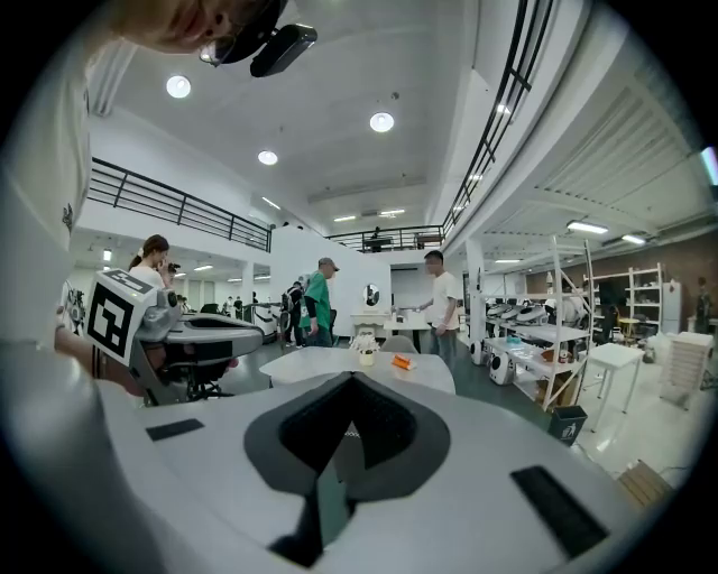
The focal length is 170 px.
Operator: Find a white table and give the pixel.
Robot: (338,364)
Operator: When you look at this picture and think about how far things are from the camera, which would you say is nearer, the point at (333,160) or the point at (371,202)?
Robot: point at (333,160)
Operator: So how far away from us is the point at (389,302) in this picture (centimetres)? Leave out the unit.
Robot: 431
